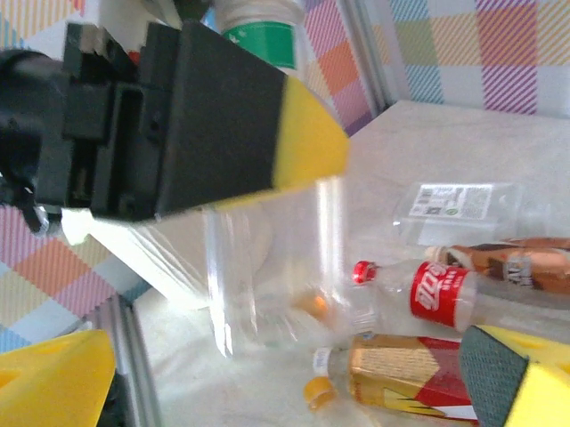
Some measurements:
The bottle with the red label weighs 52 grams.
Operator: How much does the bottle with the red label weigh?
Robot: 52 grams
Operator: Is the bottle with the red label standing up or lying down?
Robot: Lying on its side
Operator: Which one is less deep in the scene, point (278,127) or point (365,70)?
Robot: Point (278,127).
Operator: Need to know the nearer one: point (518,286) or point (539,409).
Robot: Point (539,409).
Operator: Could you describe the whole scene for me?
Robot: Several plastic bottles and a clear container with a white label lie on a pale surface. Black and yellow gripper parts reach into view, with a clear bottle-like object behind the largest one. Colourful checked material surrounds the area, and a white box-like object stands on the left.
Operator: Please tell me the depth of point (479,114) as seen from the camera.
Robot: 61.9 cm.
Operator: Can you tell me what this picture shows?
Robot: A black and yellow robot gripper is in front of a clear bottle-like object, with several plastic bottles lying on a pale surface nearby.
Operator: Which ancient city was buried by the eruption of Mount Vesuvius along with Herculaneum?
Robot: Pompeii
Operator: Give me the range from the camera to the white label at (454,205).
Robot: 42.0 cm.
